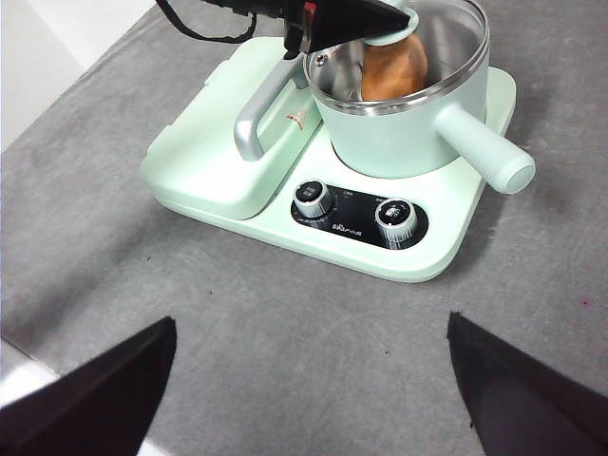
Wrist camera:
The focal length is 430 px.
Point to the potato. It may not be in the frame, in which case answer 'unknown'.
<393, 67>
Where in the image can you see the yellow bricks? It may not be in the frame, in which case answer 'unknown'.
unknown
